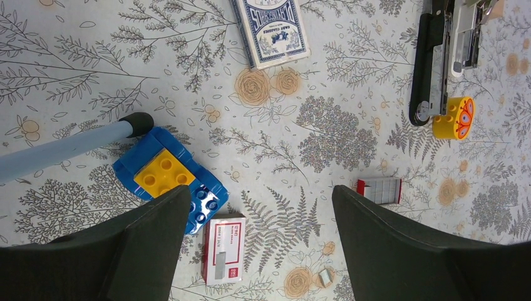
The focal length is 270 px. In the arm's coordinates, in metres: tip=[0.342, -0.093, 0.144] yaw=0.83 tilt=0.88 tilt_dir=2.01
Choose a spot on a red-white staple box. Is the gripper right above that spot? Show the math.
Red-white staple box: pixel (225, 226)
Where the gripper would land: (208, 162)
Gap right in the image ≈ 0.013 m
Gap up in the image ≈ -0.061 m
Image right, in the arm's axes = (cos(yaw), sin(yaw)) = (cos(0.83), sin(0.83)) = (0.675, 0.738)
Image up, in the arm's axes = (-sin(yaw), cos(yaw)) = (-0.738, 0.675)
Move = gap right × image right + gap up × image up = 0.013 × (0.675, 0.738) + (-0.061) × (-0.738, 0.675) = (0.054, -0.032) m
New position = tip + move = (0.342, -0.093) + (0.054, -0.032) = (0.396, -0.125) m
Length of the move = √(0.054² + (-0.032)²) = 0.063 m
Lined up (within 0.02 m)? 0.063 ≥ 0.02, so no
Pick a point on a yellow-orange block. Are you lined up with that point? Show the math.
Yellow-orange block: pixel (164, 174)
Where the gripper would land: (208, 162)
Gap right in the image ≈ -0.045 m
Gap up in the image ≈ -0.001 m
Image right, in the arm's axes = (cos(yaw), sin(yaw)) = (cos(0.83), sin(0.83)) = (0.675, 0.738)
Image up, in the arm's axes = (-sin(yaw), cos(yaw)) = (-0.738, 0.675)
Move = gap right × image right + gap up × image up = -0.045 × (0.675, 0.738) + (-0.001) × (-0.738, 0.675) = (-0.030, -0.034) m
New position = tip + move = (0.342, -0.093) + (-0.030, -0.034) = (0.312, -0.127) m
Length of the move = √((-0.030)² + (-0.034)²) = 0.045 m
Lined up (within 0.02 m)? 0.045 ≥ 0.02, so no
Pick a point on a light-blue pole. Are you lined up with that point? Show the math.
Light-blue pole: pixel (22, 162)
Where the gripper would land: (208, 162)
Gap right in the image ≈ -0.117 m
Gap up in the image ≈ 0.015 m
Image right, in the arm's axes = (cos(yaw), sin(yaw)) = (cos(0.83), sin(0.83)) = (0.675, 0.738)
Image up, in the arm's axes = (-sin(yaw), cos(yaw)) = (-0.738, 0.675)
Move = gap right × image right + gap up × image up = -0.117 × (0.675, 0.738) + 0.015 × (-0.738, 0.675) = (-0.090, -0.076) m
New position = tip + move = (0.342, -0.093) + (-0.090, -0.076) = (0.252, -0.169) m
Length of the move = √((-0.090)² + (-0.076)²) = 0.118 m
Lined up (within 0.02 m)? 0.118 ≥ 0.02, so no
